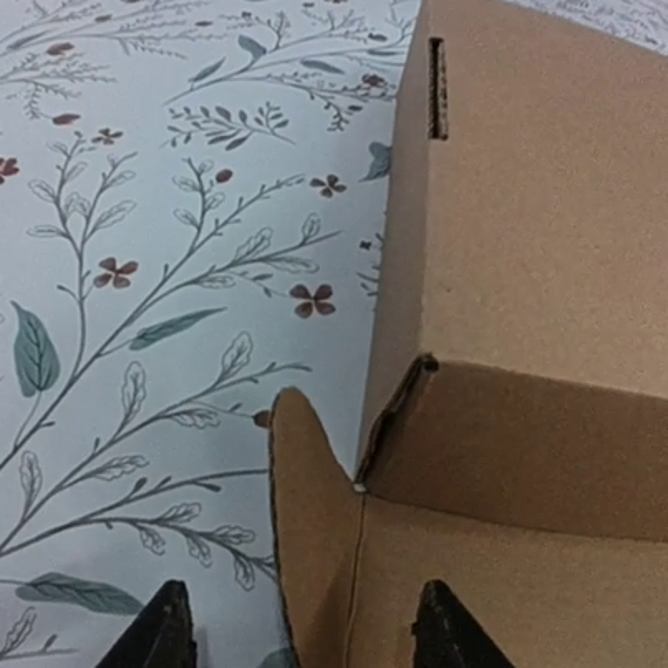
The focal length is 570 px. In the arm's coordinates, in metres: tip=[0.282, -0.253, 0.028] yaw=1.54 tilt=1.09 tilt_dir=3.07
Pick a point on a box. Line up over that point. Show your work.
Box: at (600, 411)
Where the gripper would land: (301, 617)
Error right in the picture ≈ 0.050 m
Error up in the picture ≈ 0.029 m
Picture right, in the arm's axes = (cos(yaw), sin(yaw)) = (cos(1.54), sin(1.54)) = (0.031, 1.000)
Picture up, in the arm's axes = (-sin(yaw), cos(yaw)) = (-1.000, 0.031)
Move = error right × picture right + error up × picture up = 0.050 × (0.031, 1.000) + 0.029 × (-1.000, 0.031) = (-0.027, 0.051) m
New position = tip + move = (0.282, -0.253) + (-0.027, 0.051) = (0.255, -0.202) m
Length of the move = √((-0.027)² + 0.051²) = 0.058 m
Already lined up (within 0.02 m)? 0.058 ≥ 0.02, so no
